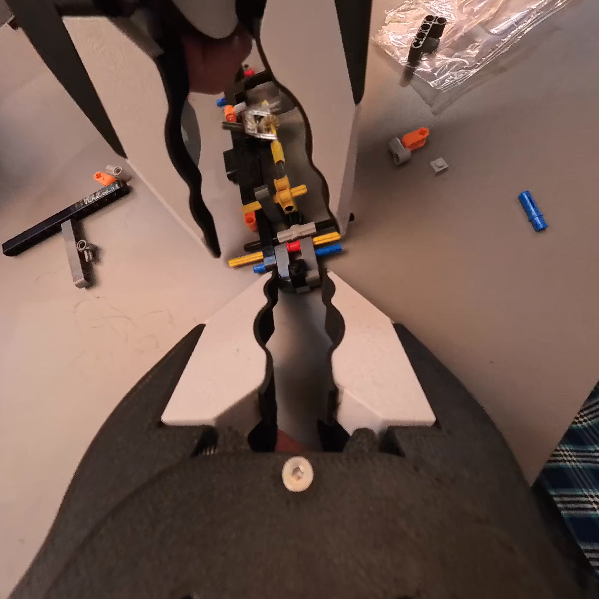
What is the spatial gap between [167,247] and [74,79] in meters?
0.10

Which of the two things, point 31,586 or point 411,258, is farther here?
point 411,258

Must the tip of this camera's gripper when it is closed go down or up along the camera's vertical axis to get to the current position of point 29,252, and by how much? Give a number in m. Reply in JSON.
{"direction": "up", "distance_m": 0.020}

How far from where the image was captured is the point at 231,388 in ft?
0.23

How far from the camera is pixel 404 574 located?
3.8cm

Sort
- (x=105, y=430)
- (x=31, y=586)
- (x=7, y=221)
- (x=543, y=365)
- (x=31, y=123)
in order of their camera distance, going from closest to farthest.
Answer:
(x=31, y=586)
(x=105, y=430)
(x=543, y=365)
(x=7, y=221)
(x=31, y=123)

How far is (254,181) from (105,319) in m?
0.14

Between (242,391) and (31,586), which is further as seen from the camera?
(242,391)

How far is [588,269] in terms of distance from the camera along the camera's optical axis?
0.14 metres

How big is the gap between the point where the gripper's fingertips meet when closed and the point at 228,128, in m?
0.11

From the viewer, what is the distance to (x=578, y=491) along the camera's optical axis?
12.5 cm

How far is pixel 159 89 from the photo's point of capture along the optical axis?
9.0 cm

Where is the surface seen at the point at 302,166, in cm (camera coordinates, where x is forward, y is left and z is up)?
(17.4, -0.2, 9.2)

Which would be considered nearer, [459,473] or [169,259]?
[459,473]

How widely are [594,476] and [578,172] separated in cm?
16.6

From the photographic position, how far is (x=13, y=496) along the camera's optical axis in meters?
0.15

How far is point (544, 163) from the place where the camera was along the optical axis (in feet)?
0.49

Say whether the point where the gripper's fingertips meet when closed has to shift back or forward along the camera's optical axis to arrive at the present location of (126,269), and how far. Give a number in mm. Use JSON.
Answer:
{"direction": "forward", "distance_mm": 24}

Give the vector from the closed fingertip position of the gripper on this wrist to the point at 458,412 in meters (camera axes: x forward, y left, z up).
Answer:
(-0.088, -0.040, -0.044)

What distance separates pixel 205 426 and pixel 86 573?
0.090 feet

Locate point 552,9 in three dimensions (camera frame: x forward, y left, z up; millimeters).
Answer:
(172, -173, 198)

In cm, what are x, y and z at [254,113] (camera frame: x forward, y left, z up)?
(17.2, 3.1, 12.8)

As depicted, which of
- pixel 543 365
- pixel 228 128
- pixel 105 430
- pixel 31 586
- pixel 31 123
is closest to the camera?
pixel 31 586

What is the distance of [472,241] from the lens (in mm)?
147

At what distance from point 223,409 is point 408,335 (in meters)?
0.06

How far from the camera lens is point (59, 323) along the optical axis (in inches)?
6.80

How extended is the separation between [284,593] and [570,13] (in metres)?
0.33
